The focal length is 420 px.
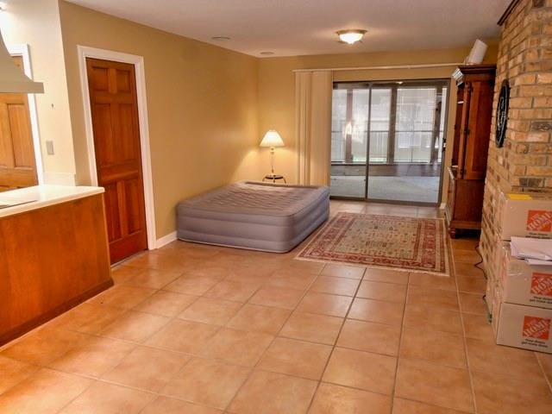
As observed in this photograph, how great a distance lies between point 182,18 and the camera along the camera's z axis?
155 inches

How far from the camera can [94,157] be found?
146 inches

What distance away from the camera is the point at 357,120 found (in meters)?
6.89

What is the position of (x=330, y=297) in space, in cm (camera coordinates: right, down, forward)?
(44, 74, 337)

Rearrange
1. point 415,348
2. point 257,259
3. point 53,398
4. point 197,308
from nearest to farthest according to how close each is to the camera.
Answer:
1. point 53,398
2. point 415,348
3. point 197,308
4. point 257,259

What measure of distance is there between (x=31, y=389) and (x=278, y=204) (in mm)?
3049

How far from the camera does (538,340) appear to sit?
257 cm

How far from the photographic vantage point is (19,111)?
361 centimetres

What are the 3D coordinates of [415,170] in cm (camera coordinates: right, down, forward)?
(233, -61, 697)

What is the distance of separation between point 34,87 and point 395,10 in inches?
119

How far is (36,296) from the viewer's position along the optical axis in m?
2.92

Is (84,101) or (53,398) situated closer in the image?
(53,398)

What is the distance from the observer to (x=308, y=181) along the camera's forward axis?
23.2ft

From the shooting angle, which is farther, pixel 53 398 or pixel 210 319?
pixel 210 319

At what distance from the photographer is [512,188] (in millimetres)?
3002

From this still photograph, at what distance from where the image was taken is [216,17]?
3908mm

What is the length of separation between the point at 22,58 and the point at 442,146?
5.55m

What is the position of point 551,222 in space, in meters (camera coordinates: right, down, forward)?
(1.70, 0.10, 2.56)

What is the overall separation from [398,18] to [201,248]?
3.11m

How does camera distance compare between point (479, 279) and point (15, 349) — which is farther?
point (479, 279)

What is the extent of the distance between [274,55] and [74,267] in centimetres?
474

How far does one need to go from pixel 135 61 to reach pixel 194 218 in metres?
1.74

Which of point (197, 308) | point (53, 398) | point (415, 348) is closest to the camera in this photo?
point (53, 398)
